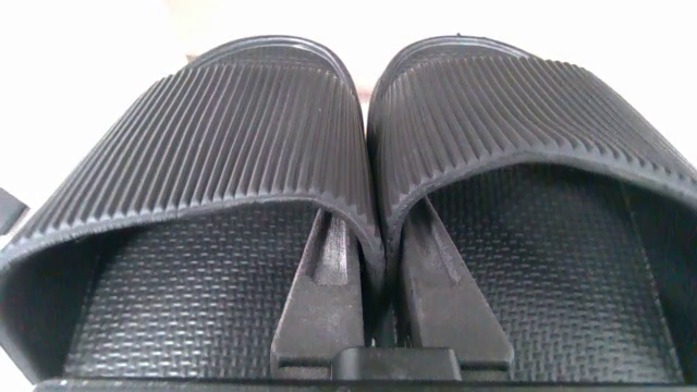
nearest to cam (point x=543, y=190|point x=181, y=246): point x=181, y=246
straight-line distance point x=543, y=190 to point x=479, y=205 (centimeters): 3
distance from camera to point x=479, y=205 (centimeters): 14
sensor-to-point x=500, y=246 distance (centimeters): 13
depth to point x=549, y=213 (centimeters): 14
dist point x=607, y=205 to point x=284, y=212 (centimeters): 13
